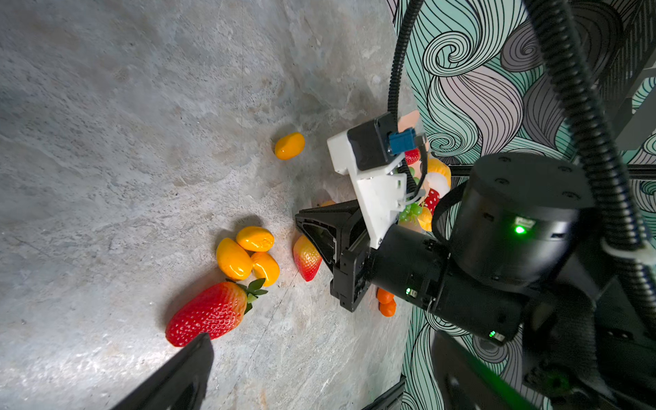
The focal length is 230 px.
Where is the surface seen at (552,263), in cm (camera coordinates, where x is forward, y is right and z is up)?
(12.6, 12.1, -3.0)

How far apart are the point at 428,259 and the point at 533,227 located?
0.079 metres

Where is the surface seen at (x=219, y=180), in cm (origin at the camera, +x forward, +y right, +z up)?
(19.9, -9.4, 2.0)

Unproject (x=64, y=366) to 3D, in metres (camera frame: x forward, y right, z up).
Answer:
(0.129, -0.155, -0.089)

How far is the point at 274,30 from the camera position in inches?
9.23

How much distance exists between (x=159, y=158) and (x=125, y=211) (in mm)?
39

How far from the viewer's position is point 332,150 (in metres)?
0.177

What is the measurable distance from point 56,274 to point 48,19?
0.127 metres

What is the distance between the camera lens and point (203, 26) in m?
0.180

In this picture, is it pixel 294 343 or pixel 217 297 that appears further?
pixel 294 343

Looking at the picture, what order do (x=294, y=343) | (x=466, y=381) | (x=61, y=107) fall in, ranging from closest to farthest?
(x=466, y=381), (x=61, y=107), (x=294, y=343)

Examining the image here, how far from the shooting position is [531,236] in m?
0.118

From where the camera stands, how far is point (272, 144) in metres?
0.242

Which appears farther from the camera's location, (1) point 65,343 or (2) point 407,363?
(2) point 407,363

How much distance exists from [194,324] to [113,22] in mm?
190

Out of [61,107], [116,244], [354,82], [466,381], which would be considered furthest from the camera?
[354,82]

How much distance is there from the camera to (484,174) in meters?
0.131

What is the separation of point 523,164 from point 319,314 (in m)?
0.294

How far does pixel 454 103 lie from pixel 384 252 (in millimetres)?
629

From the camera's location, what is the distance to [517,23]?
1.495 feet

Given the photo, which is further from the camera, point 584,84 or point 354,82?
point 354,82

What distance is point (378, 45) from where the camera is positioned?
421mm

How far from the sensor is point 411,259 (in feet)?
0.620
